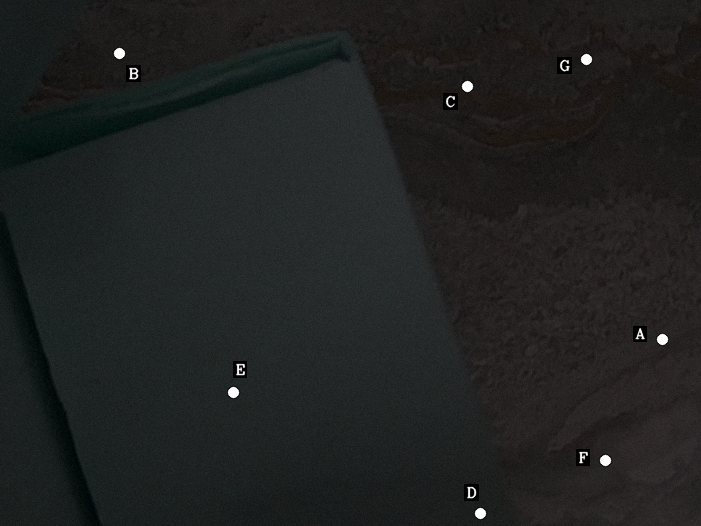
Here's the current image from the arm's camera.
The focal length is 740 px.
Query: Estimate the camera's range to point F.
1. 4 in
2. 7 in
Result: 2
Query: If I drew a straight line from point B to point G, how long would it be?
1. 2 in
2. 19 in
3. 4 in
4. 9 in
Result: 3
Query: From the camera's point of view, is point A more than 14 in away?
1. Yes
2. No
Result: 2
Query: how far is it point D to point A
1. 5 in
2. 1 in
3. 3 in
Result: 1
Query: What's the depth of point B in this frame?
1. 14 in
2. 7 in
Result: 2
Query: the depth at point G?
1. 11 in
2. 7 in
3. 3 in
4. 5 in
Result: 2
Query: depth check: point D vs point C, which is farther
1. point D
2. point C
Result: 2
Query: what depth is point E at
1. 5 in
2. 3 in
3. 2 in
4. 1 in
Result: 2
